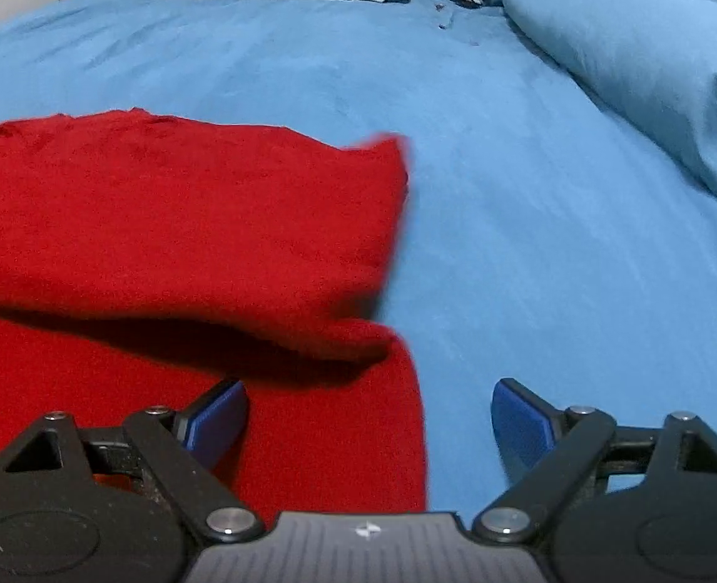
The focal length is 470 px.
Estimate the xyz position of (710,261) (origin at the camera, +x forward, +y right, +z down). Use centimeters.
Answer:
(22.7, 21.5, -1.9)

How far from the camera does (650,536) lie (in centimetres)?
4.9

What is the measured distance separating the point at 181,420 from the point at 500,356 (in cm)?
11.6

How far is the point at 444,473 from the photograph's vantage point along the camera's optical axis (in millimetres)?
122

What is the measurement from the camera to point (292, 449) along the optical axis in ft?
0.41

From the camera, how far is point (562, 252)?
224mm

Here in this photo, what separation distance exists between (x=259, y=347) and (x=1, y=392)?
0.09 metres

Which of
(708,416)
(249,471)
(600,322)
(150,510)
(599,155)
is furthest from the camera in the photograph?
(599,155)

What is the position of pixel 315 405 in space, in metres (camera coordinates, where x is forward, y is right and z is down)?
(0.134, -0.013, 0.033)

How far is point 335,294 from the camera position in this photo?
14.8 cm

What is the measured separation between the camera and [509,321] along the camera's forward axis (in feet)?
0.60

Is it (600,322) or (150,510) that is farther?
(600,322)

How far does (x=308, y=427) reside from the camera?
0.13 metres

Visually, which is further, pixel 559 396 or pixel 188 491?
pixel 559 396

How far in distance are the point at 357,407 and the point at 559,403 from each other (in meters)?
0.07

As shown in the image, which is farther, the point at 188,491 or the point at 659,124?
the point at 659,124

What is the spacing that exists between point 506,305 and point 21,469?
0.18m

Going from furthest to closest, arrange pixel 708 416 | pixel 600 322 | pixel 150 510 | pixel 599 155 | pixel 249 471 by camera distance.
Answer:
pixel 599 155
pixel 600 322
pixel 708 416
pixel 249 471
pixel 150 510

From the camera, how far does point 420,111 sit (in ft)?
1.21

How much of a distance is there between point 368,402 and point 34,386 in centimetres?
11.1

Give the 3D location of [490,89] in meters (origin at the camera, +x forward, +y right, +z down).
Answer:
(0.443, 0.137, -0.210)

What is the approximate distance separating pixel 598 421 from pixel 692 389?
0.363 ft

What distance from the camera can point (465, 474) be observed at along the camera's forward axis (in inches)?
4.83
